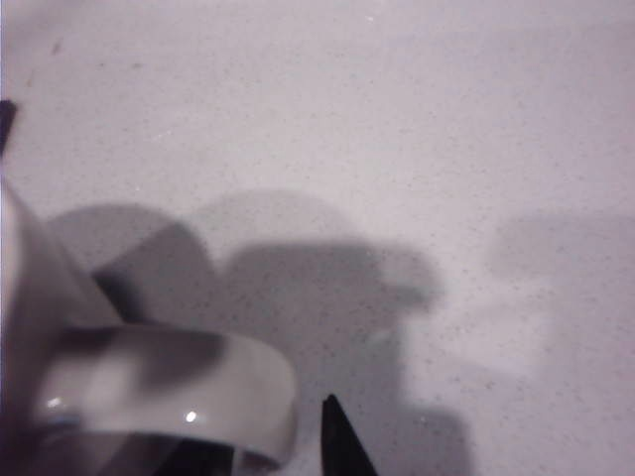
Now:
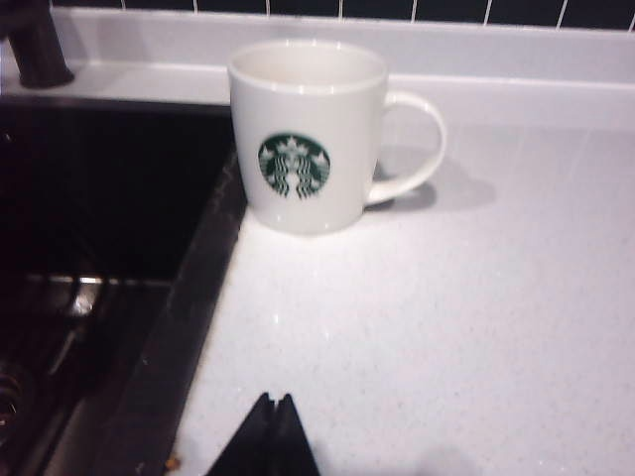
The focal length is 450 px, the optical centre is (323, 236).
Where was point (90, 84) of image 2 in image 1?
out of view
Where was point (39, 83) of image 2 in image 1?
out of view
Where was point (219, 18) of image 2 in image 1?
out of view
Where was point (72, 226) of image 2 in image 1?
out of view
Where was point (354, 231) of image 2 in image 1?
out of view
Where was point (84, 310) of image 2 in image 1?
out of view
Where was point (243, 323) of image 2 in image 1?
out of view
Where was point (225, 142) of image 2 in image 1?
out of view
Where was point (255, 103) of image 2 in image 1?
out of view
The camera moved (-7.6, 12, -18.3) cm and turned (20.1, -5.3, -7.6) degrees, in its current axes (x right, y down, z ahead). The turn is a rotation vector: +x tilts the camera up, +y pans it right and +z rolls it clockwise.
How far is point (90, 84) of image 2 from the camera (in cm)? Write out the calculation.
Match in image 1: out of view, so can't triangulate
Depth ≈ 45.4 cm
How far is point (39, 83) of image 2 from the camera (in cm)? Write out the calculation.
Match in image 1: out of view, so can't triangulate
Depth ≈ 43.8 cm
